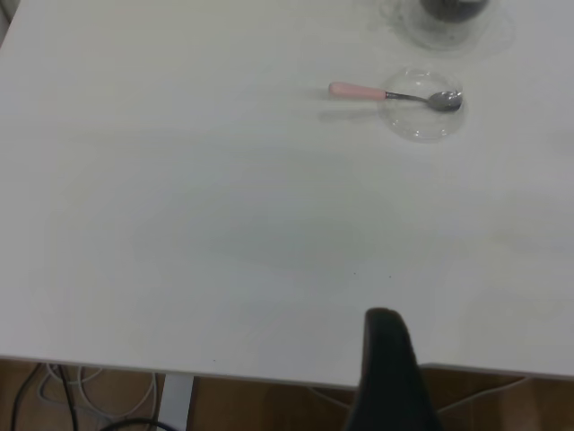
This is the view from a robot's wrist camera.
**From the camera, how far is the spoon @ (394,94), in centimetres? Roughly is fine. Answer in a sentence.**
From the viewpoint of this photo, the spoon @ (394,94) is 57 cm away.

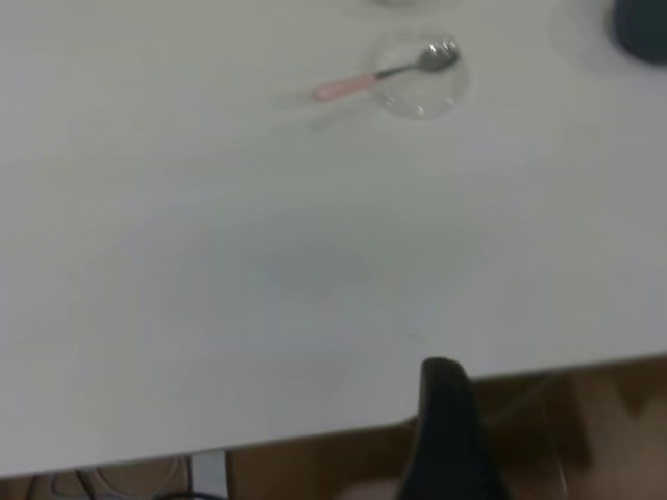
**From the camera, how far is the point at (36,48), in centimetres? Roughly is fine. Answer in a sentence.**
From the viewpoint of this photo, the point at (36,48) is 57 cm away.

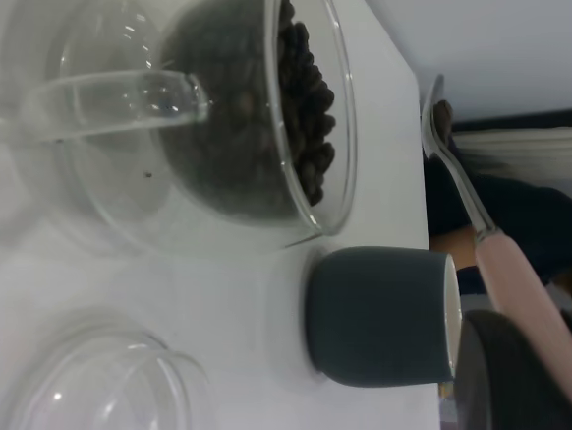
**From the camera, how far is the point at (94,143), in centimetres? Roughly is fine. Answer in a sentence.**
From the viewpoint of this photo, the point at (94,143) is 21 cm away.

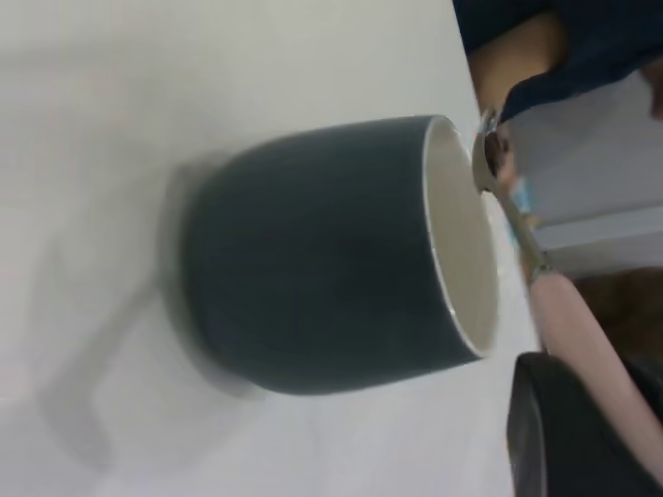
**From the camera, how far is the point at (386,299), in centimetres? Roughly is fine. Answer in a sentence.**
From the viewpoint of this photo, the point at (386,299) is 18 cm away.

